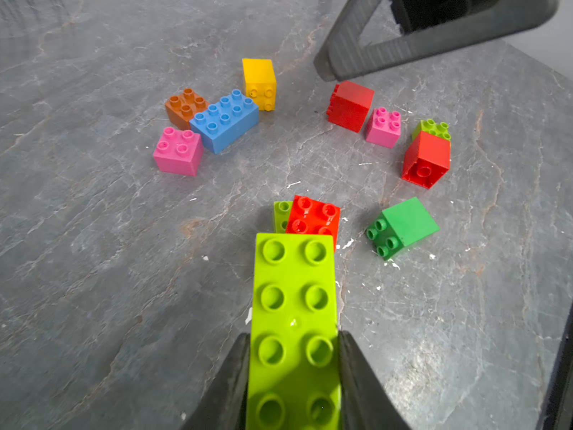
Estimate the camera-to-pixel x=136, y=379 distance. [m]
About 0.152 meters.
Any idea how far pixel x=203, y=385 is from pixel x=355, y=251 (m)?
About 0.143 meters.
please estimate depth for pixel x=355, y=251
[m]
About 0.209 meters.
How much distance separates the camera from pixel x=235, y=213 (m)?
About 0.212 meters.
